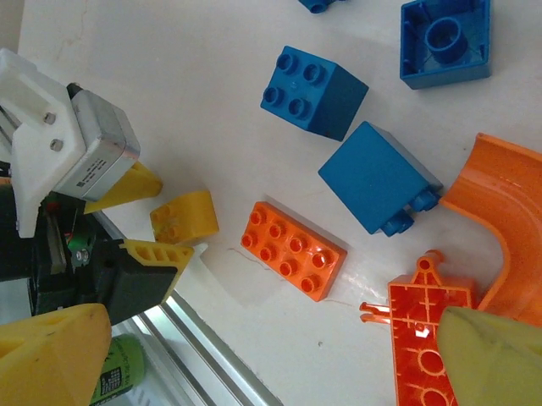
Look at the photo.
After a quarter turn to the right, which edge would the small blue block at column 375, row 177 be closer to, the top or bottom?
Bottom.
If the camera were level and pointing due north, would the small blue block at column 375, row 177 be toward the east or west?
East.
